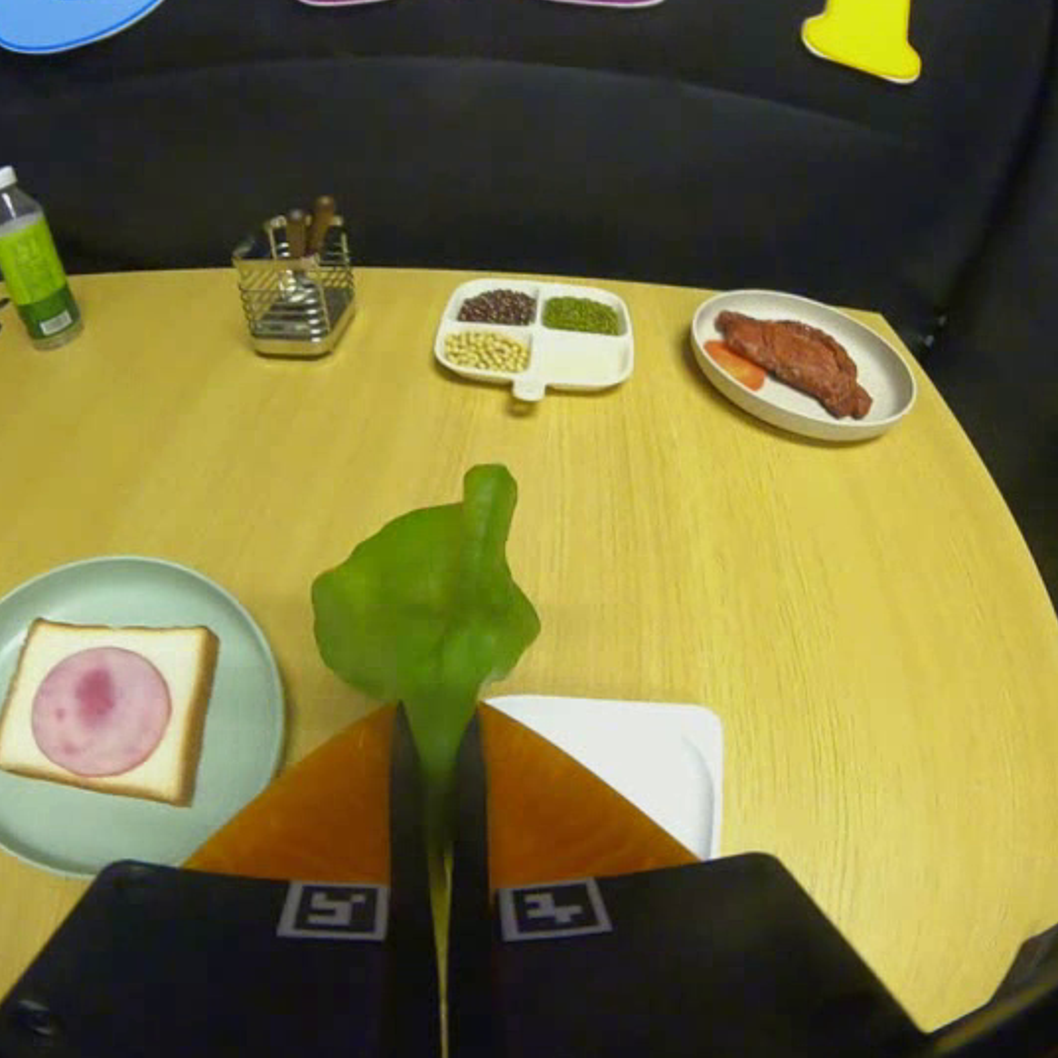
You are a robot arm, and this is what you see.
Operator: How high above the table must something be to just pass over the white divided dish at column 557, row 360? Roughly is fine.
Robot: 2 cm
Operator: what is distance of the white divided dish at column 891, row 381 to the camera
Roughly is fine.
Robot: 46 cm
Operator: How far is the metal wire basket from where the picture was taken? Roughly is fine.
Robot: 52 cm
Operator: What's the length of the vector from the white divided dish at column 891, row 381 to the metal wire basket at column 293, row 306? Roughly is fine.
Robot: 52 cm
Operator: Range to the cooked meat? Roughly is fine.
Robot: 47 cm
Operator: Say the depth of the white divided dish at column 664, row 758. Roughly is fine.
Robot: 26 cm
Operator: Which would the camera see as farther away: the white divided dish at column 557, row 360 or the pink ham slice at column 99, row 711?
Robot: the white divided dish
